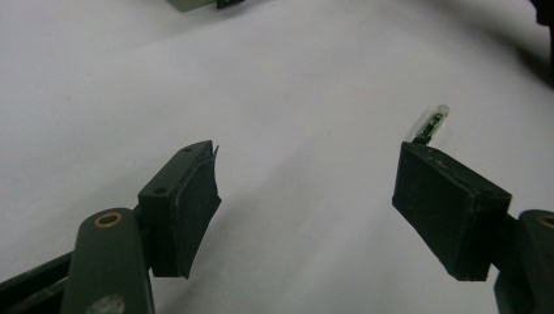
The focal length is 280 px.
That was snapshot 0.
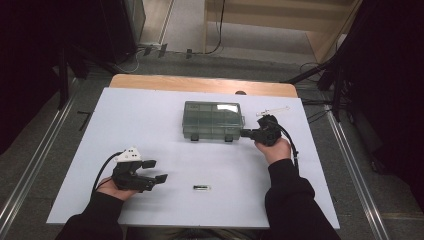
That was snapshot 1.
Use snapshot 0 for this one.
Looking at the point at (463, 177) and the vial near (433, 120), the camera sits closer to the point at (463, 177).
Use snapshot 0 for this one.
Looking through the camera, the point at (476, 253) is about 7 cm away.
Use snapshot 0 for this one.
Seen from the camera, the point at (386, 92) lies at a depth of 21 cm.
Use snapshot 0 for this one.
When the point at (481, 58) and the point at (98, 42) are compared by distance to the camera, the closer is the point at (98, 42).
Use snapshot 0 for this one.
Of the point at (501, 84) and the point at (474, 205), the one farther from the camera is the point at (501, 84).
